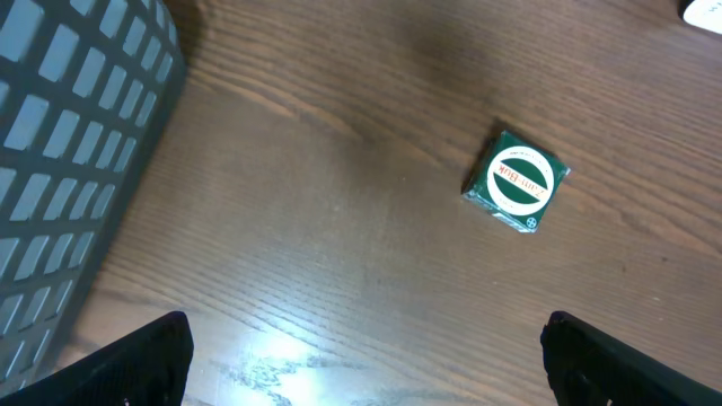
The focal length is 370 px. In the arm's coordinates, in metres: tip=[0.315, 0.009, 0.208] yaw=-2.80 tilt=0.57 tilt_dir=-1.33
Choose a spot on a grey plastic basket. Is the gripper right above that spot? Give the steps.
Grey plastic basket: pixel (94, 68)
Going straight down, the gripper lands at: (346, 270)
Error right in the picture ~ -0.141 m
Error up in the picture ~ 0.117 m
Picture right, in the arm's axes = (cos(yaw), sin(yaw)) = (cos(-2.80), sin(-2.80)) = (-0.942, -0.335)
Picture up, in the arm's axes = (-sin(yaw), cos(yaw)) = (0.335, -0.942)
Move = error right * picture right + error up * picture up = -0.141 * (-0.942, -0.335) + 0.117 * (0.335, -0.942) = (0.172, -0.063) m
Target = tip + move = (0.315, 0.009) + (0.172, -0.063) = (0.487, -0.054) m
Length of the move = sqrt(0.172**2 + (-0.063)**2) = 0.183 m
Lined up (within 0.02 m)? 0.183 >= 0.02, so no
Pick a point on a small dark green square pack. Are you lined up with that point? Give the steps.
Small dark green square pack: pixel (512, 186)
Going straight down, the gripper lands at: (346, 270)
Error right in the picture ~ 0.134 m
Error up in the picture ~ 0.069 m
Picture right, in the arm's axes = (cos(yaw), sin(yaw)) = (cos(-2.80), sin(-2.80)) = (-0.942, -0.335)
Picture up, in the arm's axes = (-sin(yaw), cos(yaw)) = (0.335, -0.942)
Move = error right * picture right + error up * picture up = 0.134 * (-0.942, -0.335) + 0.069 * (0.335, -0.942) = (-0.103, -0.110) m
Target = tip + move = (0.315, 0.009) + (-0.103, -0.110) = (0.212, -0.101) m
Length of the move = sqrt((-0.103)**2 + (-0.110)**2) = 0.151 m
Lined up (within 0.02 m)? 0.151 >= 0.02, so no
